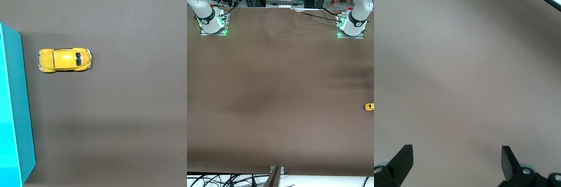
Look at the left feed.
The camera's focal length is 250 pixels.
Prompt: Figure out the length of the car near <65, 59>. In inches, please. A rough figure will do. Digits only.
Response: 4

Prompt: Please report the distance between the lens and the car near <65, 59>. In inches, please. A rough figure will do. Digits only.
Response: 20

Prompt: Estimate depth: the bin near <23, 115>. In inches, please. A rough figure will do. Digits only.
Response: 20

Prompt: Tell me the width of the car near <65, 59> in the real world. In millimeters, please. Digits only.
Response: 44

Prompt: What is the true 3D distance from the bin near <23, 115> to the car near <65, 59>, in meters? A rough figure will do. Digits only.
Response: 0.14

